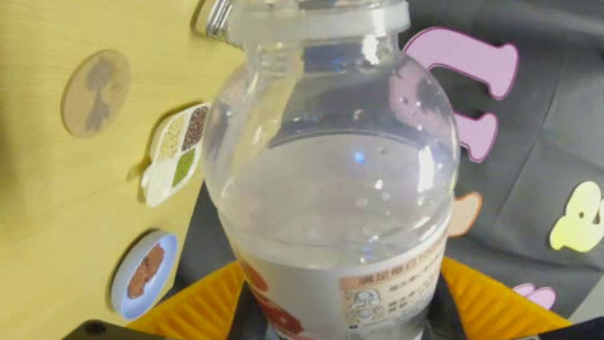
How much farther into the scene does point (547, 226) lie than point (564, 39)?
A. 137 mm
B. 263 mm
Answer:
A
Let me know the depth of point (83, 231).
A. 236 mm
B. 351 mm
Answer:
B
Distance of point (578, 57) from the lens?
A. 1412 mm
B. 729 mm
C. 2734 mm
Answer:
B
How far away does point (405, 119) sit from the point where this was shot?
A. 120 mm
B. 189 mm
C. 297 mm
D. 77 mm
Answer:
D
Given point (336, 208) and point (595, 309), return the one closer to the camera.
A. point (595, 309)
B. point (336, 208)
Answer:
B
